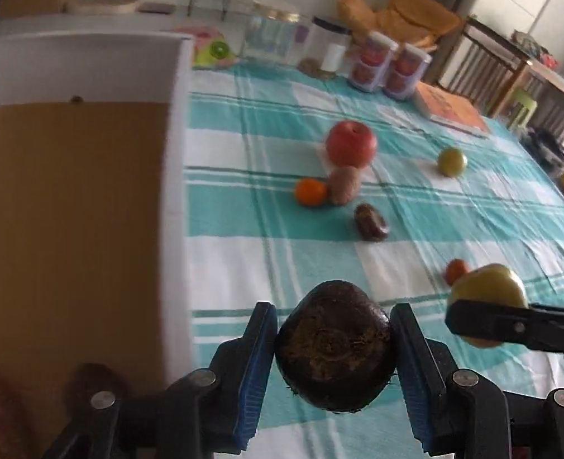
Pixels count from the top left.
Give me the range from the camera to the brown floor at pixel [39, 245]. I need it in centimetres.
25.3cm
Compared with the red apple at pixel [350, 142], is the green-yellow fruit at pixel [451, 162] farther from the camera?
Yes
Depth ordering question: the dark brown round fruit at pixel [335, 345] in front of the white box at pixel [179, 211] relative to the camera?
Yes
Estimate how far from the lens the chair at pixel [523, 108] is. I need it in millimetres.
1925mm
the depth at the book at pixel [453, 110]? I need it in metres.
0.692m
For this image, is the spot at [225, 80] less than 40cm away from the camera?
No
